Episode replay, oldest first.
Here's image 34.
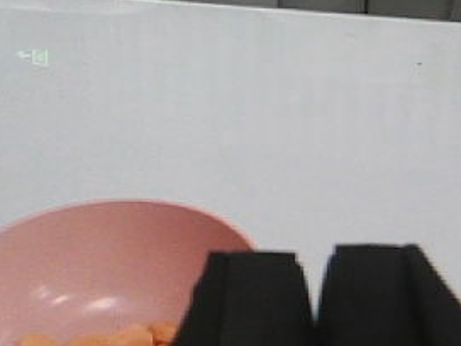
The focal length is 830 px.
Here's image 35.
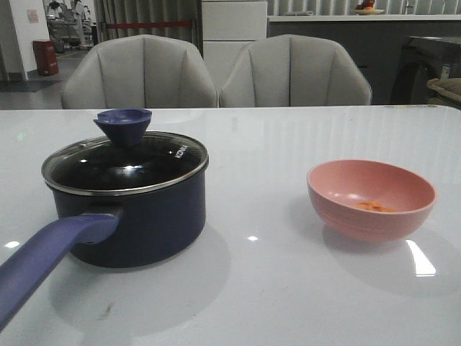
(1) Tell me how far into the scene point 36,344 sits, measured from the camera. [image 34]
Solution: Depth: 39.2cm.
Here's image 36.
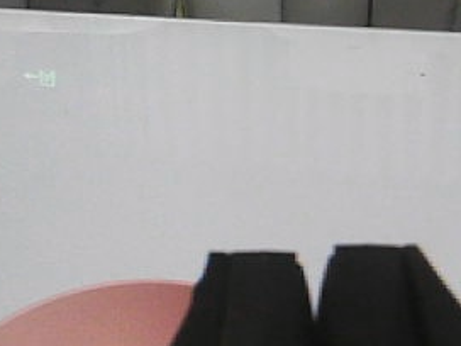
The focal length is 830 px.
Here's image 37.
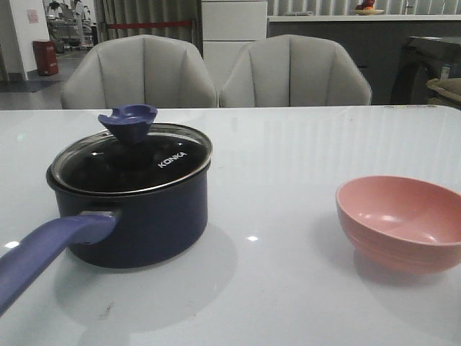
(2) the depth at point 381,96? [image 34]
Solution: Approximately 67.0cm.
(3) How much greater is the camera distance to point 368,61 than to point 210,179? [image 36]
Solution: Around 20.1cm, I think.
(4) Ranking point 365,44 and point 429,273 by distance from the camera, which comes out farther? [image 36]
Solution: Point 365,44 lies farther out.
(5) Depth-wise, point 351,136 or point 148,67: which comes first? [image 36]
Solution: Point 351,136 is nearer.
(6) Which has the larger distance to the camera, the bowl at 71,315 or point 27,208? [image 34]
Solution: Point 27,208.
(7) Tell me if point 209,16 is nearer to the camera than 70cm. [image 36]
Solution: no
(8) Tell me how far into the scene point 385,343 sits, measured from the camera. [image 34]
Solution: Somewhere near 9.3cm.
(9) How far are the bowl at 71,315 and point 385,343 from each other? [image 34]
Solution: Just about 33.7cm.
